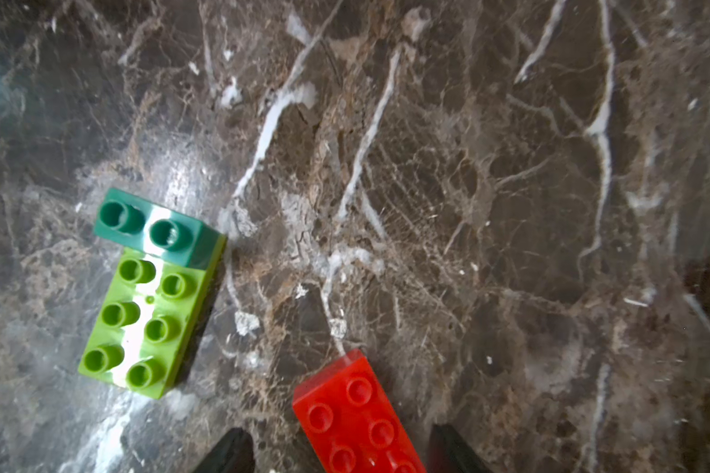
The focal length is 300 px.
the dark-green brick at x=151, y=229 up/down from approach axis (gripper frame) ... up by 55mm
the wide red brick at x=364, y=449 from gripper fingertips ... 18mm
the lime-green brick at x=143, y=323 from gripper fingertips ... 85mm
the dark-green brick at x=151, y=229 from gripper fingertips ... 88mm
